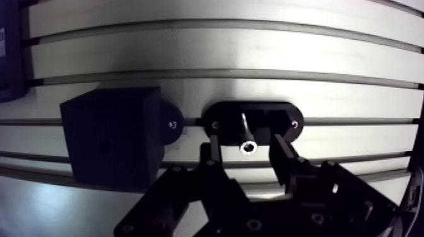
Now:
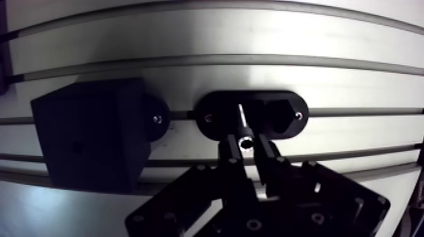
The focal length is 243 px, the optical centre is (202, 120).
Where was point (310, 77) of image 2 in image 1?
[308, 90]
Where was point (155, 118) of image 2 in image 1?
[170, 123]
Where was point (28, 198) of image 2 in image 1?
[42, 196]
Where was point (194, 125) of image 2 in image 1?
[202, 131]
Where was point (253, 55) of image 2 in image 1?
[258, 70]
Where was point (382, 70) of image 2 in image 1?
[374, 84]
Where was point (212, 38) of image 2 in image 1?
[222, 54]
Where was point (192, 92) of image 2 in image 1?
[202, 102]
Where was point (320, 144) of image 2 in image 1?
[315, 150]
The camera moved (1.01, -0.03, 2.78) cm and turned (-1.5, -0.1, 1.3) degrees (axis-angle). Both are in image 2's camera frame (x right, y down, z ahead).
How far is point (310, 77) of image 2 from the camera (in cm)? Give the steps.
In image 1: (308, 90)
Lens distortion: too large to triangulate
Depth by eye ≈ 20.8 cm
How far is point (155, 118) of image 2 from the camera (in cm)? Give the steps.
In image 1: (170, 123)
Lens distortion: small
With the camera's turn undone = (170, 123) rotated by (1.5, 0.1, -1.3) degrees = (170, 117)
Parallax in x = 170 − 155 = 15 px
Pixels from centre = 170 − 202 = -32 px
Depth = (focal length × move right − pixels from centre × move ahead) ÷ parallax = (243 × 1.01 − (-32) × 2.78) ÷ 15 = (245.43 − (-88.96)) ÷ 15 = 334.39 ÷ 15 = 22.3 cm
